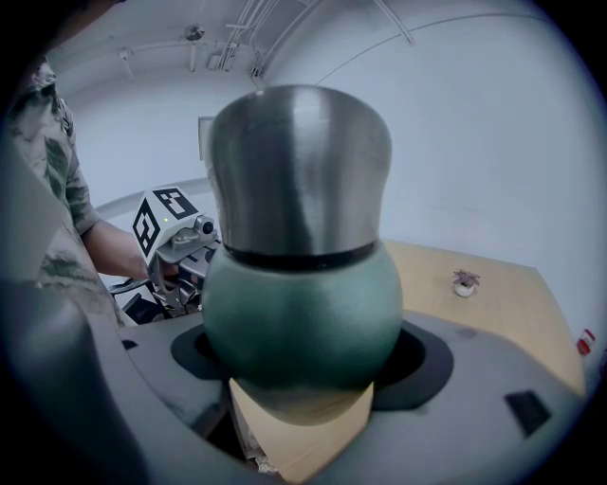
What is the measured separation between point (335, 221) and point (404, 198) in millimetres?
950

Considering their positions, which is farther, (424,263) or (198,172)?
(198,172)

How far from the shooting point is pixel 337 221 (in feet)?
0.278

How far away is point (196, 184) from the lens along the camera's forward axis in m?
1.454

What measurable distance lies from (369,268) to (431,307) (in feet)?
1.485

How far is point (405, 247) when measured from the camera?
73.8cm

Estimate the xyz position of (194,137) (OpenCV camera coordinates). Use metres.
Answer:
(-1.291, -1.214, 1.235)

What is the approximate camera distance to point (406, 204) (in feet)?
2.522

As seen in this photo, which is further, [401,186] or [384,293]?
[401,186]

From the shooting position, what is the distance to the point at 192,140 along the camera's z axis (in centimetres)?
122.6

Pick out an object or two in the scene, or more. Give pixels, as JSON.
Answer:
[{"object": "steel lid", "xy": [296, 171]}]

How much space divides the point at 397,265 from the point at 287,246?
668 millimetres

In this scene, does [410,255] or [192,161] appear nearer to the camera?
[410,255]

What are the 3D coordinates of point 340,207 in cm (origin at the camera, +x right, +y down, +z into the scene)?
(2.2, -2.0, 8.5)

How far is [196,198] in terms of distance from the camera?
4.905ft

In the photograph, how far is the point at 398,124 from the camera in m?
0.633

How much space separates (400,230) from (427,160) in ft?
1.511

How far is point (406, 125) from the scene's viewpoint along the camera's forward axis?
0.603 metres
